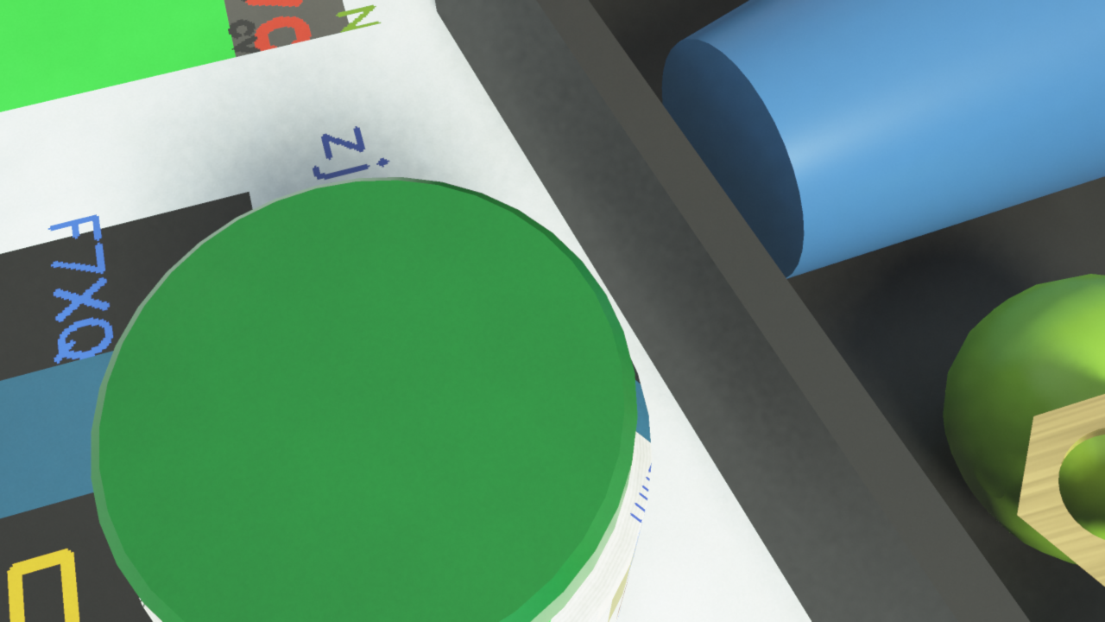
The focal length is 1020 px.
Measured point to point, the spot at column 369, row 75 and the jar at column 375, row 420 are 20.0 cm apart.
From the viewpoint of this photo, the spot at column 421, row 344 is 15.0 cm away.
The spot at column 1025, row 121 is at a depth of 22.6 cm.
Between the spot at column 958, row 125 and the spot at column 393, row 470, the distance is 15.1 cm.
The range from the camera to the jar at column 375, row 420 is 14.5 cm.
The spot at column 848, row 297 appears at a camera distance of 28.0 cm.
The camera sees the spot at column 393, row 470 at a depth of 14.2 cm.
A straight line from the spot at column 1025, row 121 to the spot at column 848, row 297 would be 7.0 cm long.
